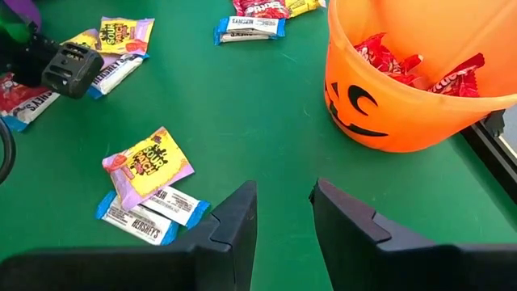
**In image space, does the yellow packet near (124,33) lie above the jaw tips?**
Yes.

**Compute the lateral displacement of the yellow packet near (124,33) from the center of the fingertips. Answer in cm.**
Laterally, the yellow packet near (124,33) lies away from the gripper tips by 21.7 cm to the left.

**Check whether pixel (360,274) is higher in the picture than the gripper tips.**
No.

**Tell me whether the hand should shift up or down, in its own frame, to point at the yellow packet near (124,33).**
For pointing at the yellow packet near (124,33), the required vertical shift in the end effector's frame is up.

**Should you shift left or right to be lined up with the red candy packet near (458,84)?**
The lateral correction needed for the red candy packet near (458,84) is to the right.

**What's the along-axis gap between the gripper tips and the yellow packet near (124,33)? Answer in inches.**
The along-axis distance from the fingertips to the yellow packet near (124,33) works out to 12.8 in.

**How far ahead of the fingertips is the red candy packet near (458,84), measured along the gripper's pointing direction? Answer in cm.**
The approach-axis offset between the TCP and the red candy packet near (458,84) is 17.9 cm.

